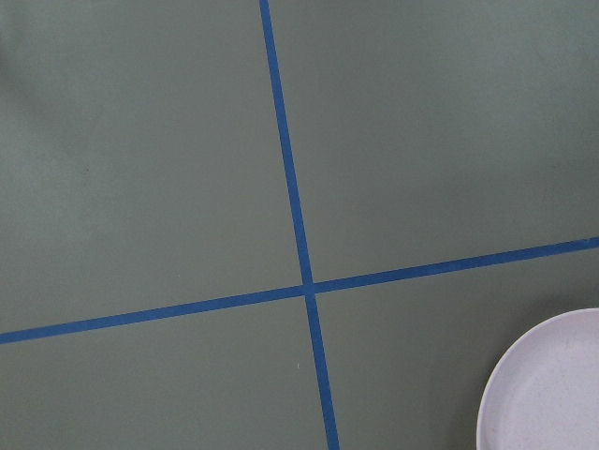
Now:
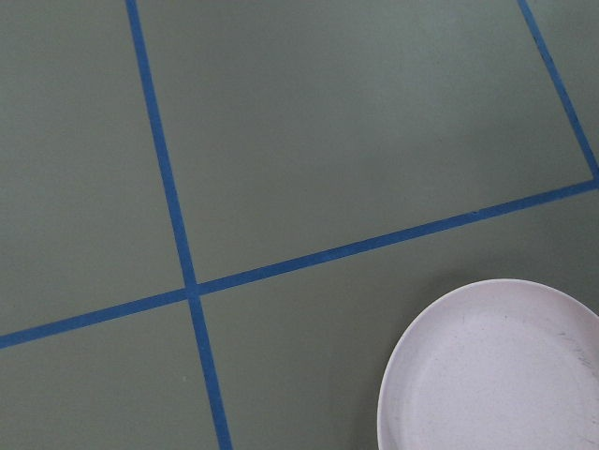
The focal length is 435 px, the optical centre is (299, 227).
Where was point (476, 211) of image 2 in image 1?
[588, 239]
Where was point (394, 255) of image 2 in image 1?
[500, 274]
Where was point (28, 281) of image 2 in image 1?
[171, 266]
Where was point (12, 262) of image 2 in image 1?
[159, 248]
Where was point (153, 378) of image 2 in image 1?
[270, 362]
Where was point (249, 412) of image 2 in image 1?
[353, 405]
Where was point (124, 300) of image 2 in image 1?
[250, 290]
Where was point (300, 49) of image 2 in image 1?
[421, 73]
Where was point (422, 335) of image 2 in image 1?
[525, 354]
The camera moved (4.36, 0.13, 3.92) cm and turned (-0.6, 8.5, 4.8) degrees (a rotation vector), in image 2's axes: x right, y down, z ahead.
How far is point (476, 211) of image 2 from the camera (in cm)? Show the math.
Same point in image 1: (588, 239)
Lens distortion: small
Corrected for the turn = (588, 239) rotated by (0.6, -8.5, -4.8) degrees = (503, 214)
Shift in x = 503 - 476 = 27 px
Pixels from centre = 503 - 299 = 204 px
Depth = (focal length * move right - pixels from centre * move ahead) / shift = (435 * 4.36 - 204 * 3.92) / 27 = (1896.6 - 799.68) / 27 = 1096.92 / 27 = 40.6 cm
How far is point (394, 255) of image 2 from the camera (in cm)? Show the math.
Same point in image 1: (500, 274)
Lens distortion: small
Corrected for the turn = (500, 274) rotated by (0.6, -8.5, -4.8) degrees = (429, 254)
Shift in x = 429 - 394 = 35 px
Pixels from centre = 429 - 299 = 130 px
Depth = (focal length * move right - pixels from centre * move ahead) / shift = (435 * 4.36 - 130 * 3.92) / 35 = (1896.6 - 509.6) / 35 = 1387 / 35 = 39.6 cm
